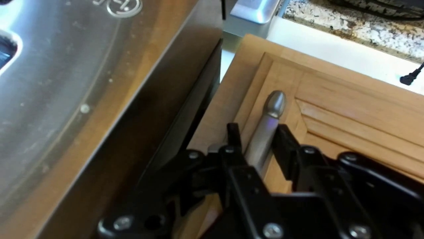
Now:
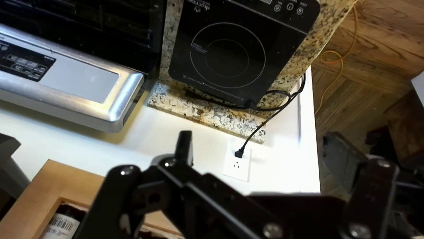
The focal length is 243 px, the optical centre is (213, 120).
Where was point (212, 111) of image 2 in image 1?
[367, 23]
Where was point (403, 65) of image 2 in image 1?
out of view
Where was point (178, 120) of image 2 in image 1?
[321, 35]
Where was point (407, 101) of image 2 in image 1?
out of view
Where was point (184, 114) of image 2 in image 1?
[330, 26]
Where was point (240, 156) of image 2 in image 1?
[408, 83]
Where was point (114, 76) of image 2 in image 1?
out of view
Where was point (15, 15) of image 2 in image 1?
out of view
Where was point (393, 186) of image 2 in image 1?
on the gripper
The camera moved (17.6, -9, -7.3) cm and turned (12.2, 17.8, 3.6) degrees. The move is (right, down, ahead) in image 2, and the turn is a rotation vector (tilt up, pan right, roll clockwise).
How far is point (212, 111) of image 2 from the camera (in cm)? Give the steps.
Same point in image 1: (367, 23)
Lens distortion: small
With the camera's turn undone = (367, 23) rotated by (-12.2, -17.8, -3.6) degrees = (267, 82)
Disparity in x = 267 - 212 = 55 px
Pixels from centre = 267 - 213 = 54 px
Depth = (focal length · move right - pixels from centre · move ahead) / disparity = (243 · 17.6 - 54 · (-7.3)) / 55 = (4276.8 - (-394.2)) / 55 = 4671 / 55 = 84.9 cm
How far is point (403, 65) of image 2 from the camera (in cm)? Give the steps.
Same point in image 1: out of view, so can't triangulate
Depth by eye ≈ 161.8 cm
